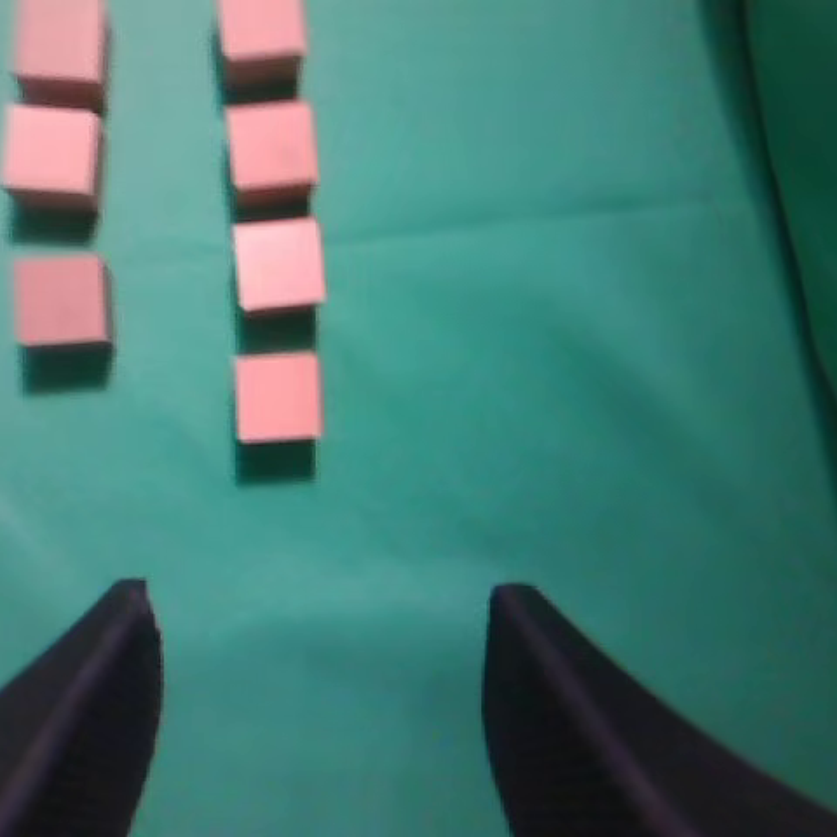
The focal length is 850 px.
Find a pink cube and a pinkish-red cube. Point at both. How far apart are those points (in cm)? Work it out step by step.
Pink cube: at (276, 384), depth ≈ 30.1 cm
Pinkish-red cube: at (279, 260), depth ≈ 30.7 cm
Gap across the image ≈ 4.4 cm
Depth gap = 30.7 − 30.1 = 0.6 cm
Straight-line distance = √(gap across the image² + depth gap²) = √(4.4² + 0.6²) = 4.4 cm
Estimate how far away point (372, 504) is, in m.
0.329
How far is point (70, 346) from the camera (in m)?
0.306
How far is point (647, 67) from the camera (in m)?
0.353
